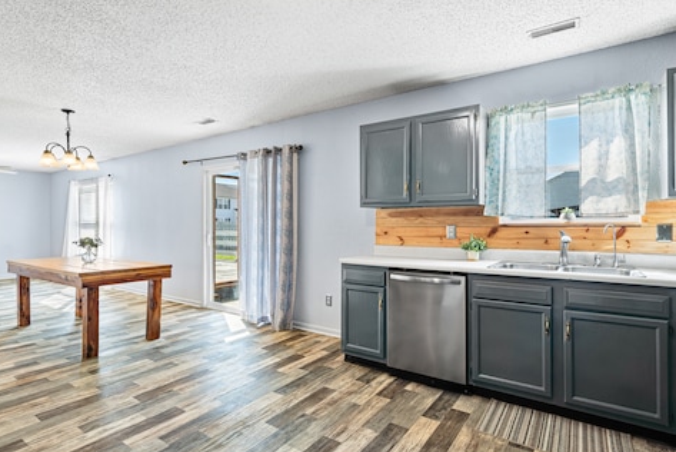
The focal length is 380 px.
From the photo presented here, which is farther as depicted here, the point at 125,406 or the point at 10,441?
the point at 125,406

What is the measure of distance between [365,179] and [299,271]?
1.47m

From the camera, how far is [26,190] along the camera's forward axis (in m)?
8.23

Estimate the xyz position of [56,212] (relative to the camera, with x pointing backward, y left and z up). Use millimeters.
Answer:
(-8417, 6233, 302)

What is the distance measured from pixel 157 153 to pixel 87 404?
14.3 feet

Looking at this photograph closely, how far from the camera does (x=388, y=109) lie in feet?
12.2

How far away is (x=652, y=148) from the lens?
8.33 ft

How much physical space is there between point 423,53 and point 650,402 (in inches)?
101

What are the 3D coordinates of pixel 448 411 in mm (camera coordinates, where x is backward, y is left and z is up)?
(-2475, -711, -1197)

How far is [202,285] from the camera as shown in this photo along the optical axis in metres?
5.37

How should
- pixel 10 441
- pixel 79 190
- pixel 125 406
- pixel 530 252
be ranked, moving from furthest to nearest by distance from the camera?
pixel 79 190
pixel 530 252
pixel 125 406
pixel 10 441

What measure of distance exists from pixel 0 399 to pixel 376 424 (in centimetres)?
255

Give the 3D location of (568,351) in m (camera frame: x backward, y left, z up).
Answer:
(-2.31, -1.39, -0.75)

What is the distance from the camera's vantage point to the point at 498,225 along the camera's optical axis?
312cm

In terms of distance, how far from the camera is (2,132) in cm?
489

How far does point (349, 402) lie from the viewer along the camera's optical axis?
8.47 ft

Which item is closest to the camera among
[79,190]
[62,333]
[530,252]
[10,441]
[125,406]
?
[10,441]

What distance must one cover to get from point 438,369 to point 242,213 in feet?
9.73

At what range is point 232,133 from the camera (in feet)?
16.6

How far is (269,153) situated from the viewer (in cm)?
446

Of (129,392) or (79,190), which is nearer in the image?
(129,392)

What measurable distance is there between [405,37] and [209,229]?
389 cm

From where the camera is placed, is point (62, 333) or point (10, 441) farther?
point (62, 333)
